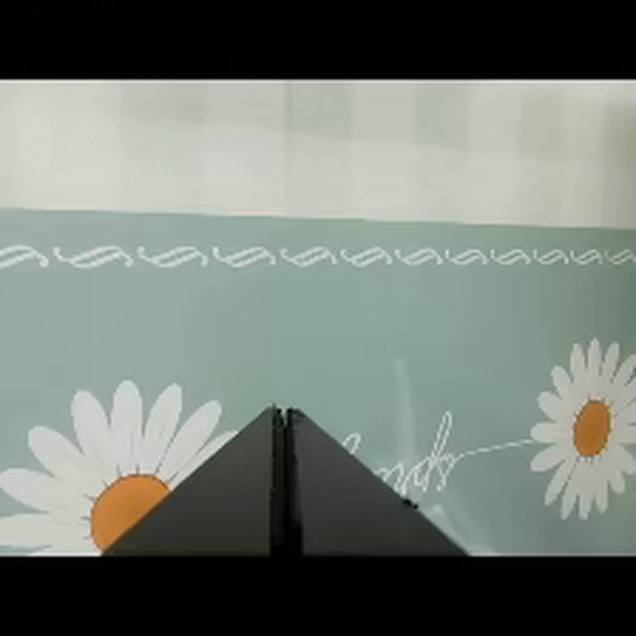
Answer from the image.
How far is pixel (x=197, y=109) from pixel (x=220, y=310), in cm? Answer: About 8.9 centimeters
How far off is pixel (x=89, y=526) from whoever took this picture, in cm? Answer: About 29.0 centimeters
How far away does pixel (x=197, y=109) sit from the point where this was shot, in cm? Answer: About 29.8 centimeters
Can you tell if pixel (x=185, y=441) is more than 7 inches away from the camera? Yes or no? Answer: Yes
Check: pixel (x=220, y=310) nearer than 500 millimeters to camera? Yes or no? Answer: Yes
